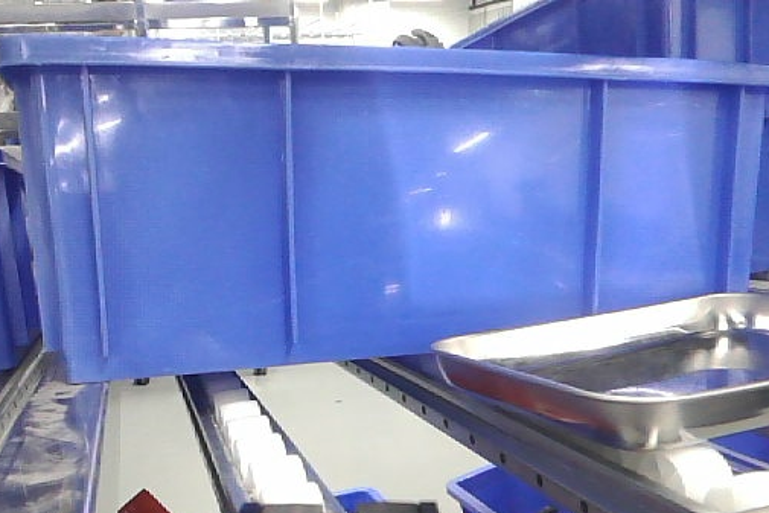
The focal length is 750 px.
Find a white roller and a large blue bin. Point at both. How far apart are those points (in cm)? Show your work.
White roller: pixel (749, 490), depth ≈ 27.3 cm
Large blue bin: pixel (390, 200), depth ≈ 42.9 cm
Difference across the image ≈ 17.6 cm
Depth difference = 42.9 - 27.3 = 15.6 cm
Straight-line distance = sqrt(difference across the image^2 + depth difference^2) = sqrt(17.6^2 + 15.6^2) = 23.5 cm
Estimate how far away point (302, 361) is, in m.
0.426
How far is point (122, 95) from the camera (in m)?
0.374
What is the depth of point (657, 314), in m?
0.485
